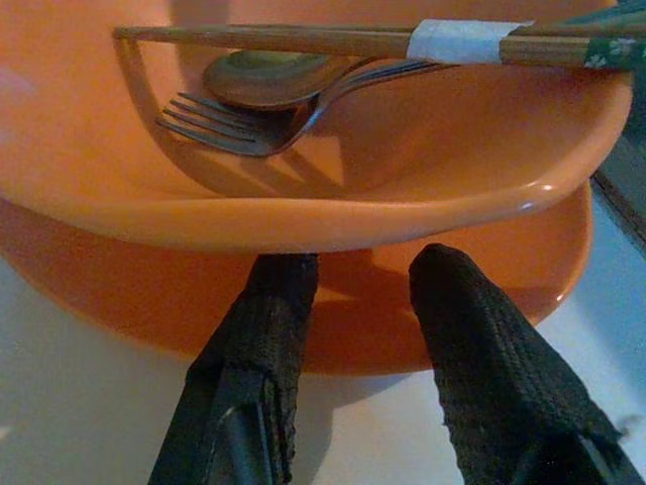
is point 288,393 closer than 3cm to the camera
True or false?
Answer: False
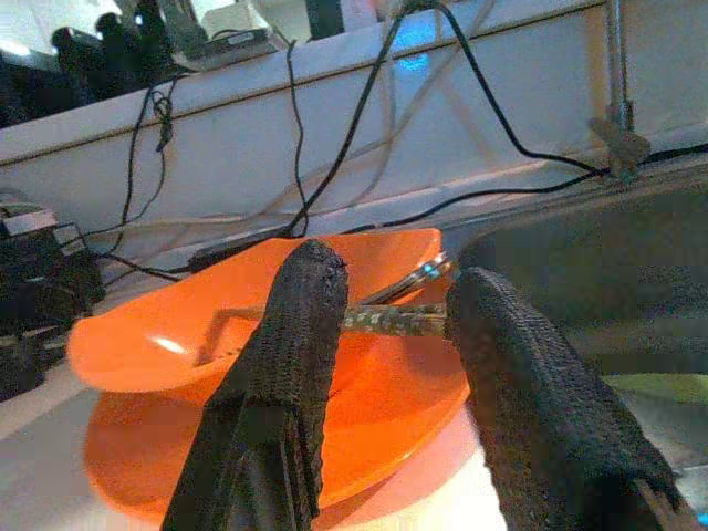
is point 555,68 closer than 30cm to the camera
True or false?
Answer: False
